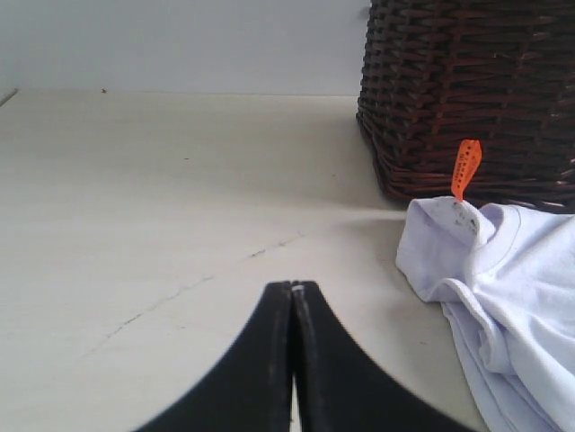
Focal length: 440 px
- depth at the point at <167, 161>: 50.5cm
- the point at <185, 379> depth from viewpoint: 28.6cm
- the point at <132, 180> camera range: 47.2cm
